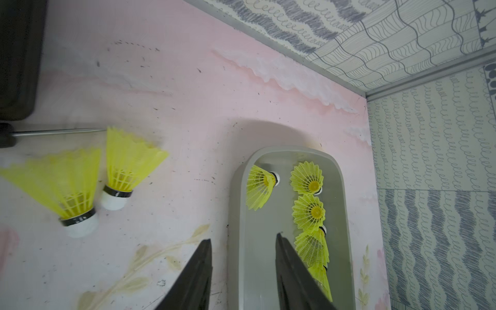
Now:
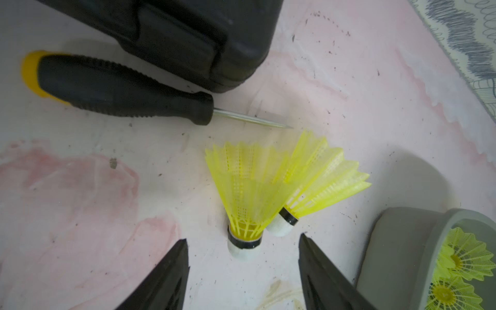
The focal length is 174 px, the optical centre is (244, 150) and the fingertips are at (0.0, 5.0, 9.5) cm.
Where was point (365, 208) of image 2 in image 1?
[220, 170]
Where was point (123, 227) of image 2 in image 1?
out of view
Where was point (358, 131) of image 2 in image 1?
[193, 116]
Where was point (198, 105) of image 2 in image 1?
out of view
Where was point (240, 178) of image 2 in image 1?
[57, 178]
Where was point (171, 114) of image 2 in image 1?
out of view
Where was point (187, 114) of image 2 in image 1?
out of view
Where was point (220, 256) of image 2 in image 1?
[69, 242]
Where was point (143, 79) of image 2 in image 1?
out of view
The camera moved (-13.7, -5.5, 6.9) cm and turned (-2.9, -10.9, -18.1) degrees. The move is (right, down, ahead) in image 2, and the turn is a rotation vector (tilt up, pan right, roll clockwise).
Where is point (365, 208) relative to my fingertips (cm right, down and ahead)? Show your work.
Match in image 1: (220, 170)
Lens distortion: small
Without the rotation = (220, 170) rotated by (2.9, 10.9, 18.1) degrees = (249, 158)
Parallax in x = 249 - 365 = -116 px
Pixels from centre = 249 - 244 = 5 px
Depth = (focal length · move right - pixels from centre · move ahead) / parallax = (174 · (-13.7) - 5 · 6.9) / (-116) = (-2383.8 - 34.5) / (-116) = -2418.3 / (-116) = 20.8 cm
Right of the camera ≈ 14.5 cm
Down from the camera ≈ 6.4 cm
Offset = (right, down, depth) - fingertips = (14.5, 6.4, 20.8) - (0.0, 5.0, 9.5) = (14.5, 1.4, 11.3) cm
Between the fingers? no
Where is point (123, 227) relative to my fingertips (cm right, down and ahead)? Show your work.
Match in image 1: out of view, so can't triangulate
Estimated depth ≈ 11.2 cm
Right of the camera ≈ -7.8 cm
Down from the camera ≈ 4.6 cm
Offset = (right, down, depth) - fingertips = (-7.8, 4.6, 11.2) - (0.0, 5.0, 9.5) = (-7.8, -0.4, 1.7) cm
Between the fingers? no
